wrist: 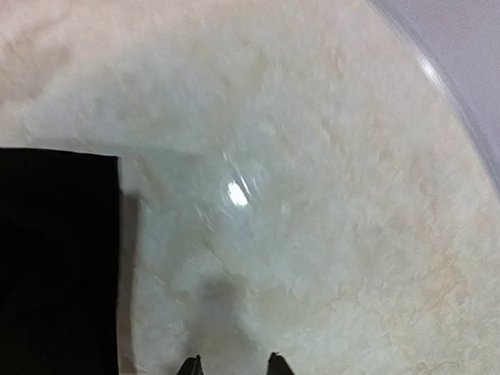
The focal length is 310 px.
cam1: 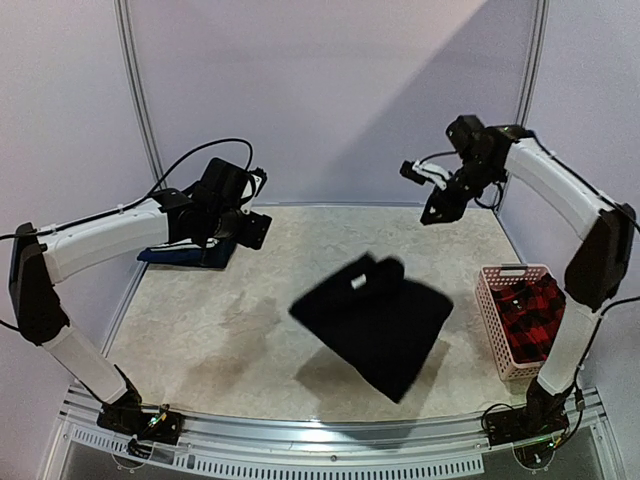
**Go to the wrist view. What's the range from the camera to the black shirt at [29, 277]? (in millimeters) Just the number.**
280

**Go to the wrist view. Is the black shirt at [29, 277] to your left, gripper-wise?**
Yes.

